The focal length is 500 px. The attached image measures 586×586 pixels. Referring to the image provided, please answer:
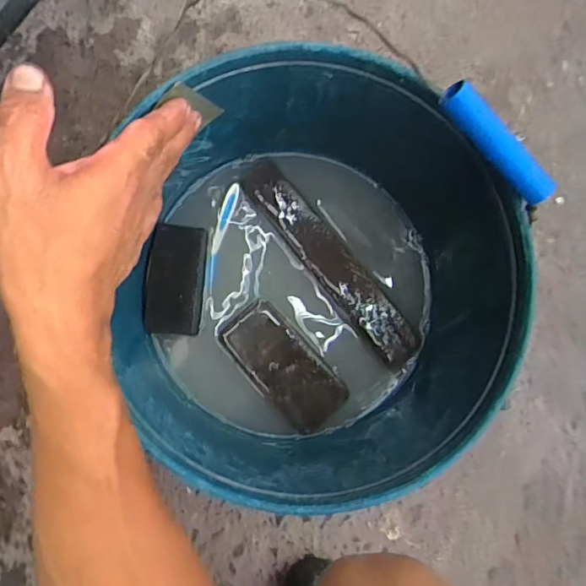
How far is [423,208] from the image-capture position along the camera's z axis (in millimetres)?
449

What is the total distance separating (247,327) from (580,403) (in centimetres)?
49.3

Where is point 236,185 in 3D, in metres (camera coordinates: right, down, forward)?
(-0.054, -0.104, 0.483)

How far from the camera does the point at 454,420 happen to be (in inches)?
14.32

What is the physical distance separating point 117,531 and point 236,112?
0.309 meters

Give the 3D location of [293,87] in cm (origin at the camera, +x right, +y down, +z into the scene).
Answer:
(0.0, -15.7, 38.3)

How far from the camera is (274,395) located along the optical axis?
0.465 meters

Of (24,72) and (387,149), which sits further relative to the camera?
(387,149)

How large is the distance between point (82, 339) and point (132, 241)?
6.9 cm

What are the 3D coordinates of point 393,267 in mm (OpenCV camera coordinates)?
(106, -27, 524)

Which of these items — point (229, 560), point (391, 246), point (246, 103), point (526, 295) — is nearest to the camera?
point (526, 295)

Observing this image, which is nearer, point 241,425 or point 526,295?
point 526,295

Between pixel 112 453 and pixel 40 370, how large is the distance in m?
0.058

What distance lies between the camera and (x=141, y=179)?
29.0 centimetres

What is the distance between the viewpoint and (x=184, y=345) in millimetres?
467

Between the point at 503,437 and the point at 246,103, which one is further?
the point at 503,437

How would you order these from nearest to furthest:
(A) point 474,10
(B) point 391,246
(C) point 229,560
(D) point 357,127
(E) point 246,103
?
1. (E) point 246,103
2. (D) point 357,127
3. (B) point 391,246
4. (C) point 229,560
5. (A) point 474,10

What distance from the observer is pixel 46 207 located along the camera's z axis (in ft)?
0.807

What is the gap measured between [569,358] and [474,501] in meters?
0.221

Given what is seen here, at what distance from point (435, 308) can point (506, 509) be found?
0.360 m

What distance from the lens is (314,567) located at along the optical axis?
58.8 centimetres

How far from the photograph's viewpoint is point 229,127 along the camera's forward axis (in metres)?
0.422

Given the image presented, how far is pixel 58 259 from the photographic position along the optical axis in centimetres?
24.9
